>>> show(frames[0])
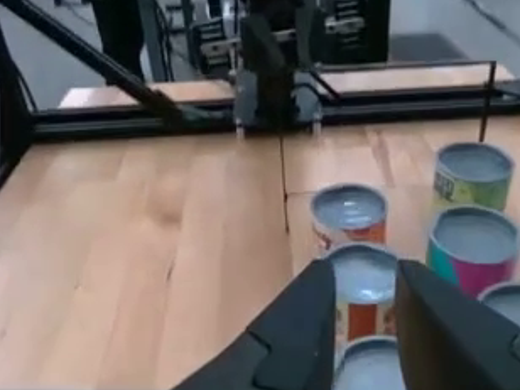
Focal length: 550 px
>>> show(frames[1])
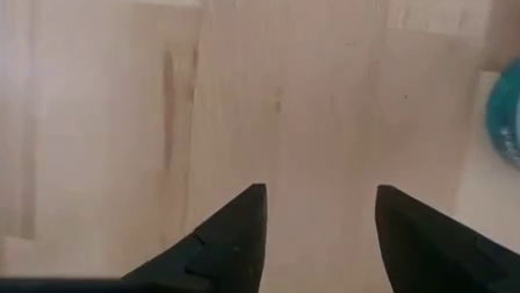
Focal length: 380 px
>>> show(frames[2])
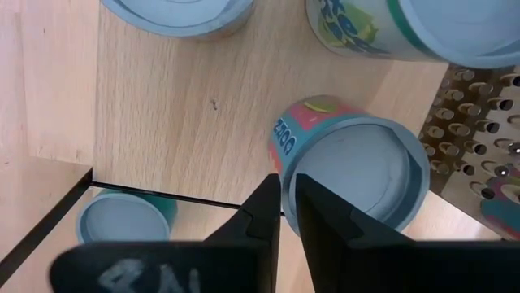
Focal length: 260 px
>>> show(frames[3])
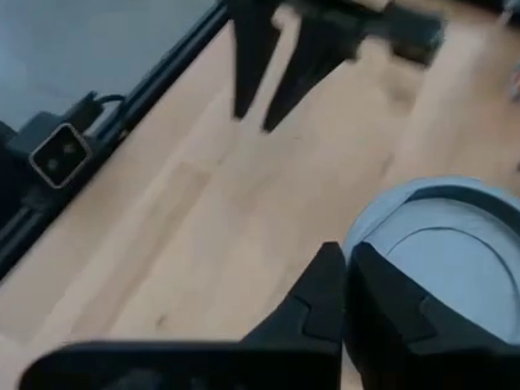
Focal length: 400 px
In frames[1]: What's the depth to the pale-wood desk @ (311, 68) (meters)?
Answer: 0.164m
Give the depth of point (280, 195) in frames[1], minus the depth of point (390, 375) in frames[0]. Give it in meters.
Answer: -0.138m
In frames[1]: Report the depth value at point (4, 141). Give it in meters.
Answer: 0.196m
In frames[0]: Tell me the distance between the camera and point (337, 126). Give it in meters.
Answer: 0.773m
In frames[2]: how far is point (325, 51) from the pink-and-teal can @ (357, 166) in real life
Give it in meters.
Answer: 0.082m
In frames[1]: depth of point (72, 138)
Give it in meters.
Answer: 0.189m
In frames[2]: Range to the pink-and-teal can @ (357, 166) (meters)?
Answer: 0.119m
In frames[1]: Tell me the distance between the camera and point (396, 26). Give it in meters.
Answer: 0.156m
